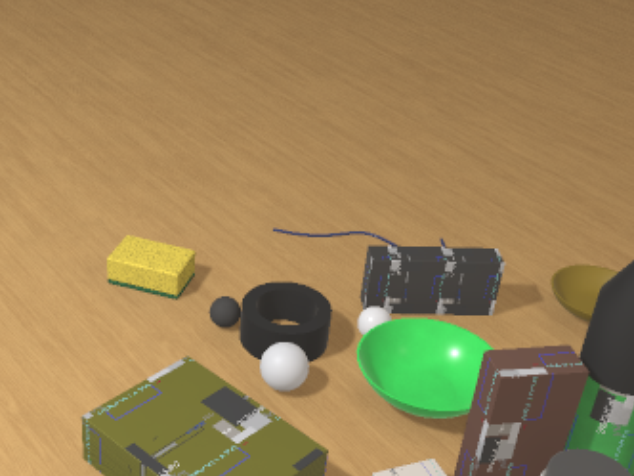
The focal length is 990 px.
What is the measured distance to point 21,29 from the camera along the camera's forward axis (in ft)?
6.766

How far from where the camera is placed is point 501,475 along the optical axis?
99.7 cm

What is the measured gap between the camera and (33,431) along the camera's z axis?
1053mm

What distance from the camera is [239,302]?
129.8 cm

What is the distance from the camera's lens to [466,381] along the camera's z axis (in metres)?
1.192

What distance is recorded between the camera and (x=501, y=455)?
98.2 cm

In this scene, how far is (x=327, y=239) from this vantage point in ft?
4.780

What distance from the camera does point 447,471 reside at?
107.1cm
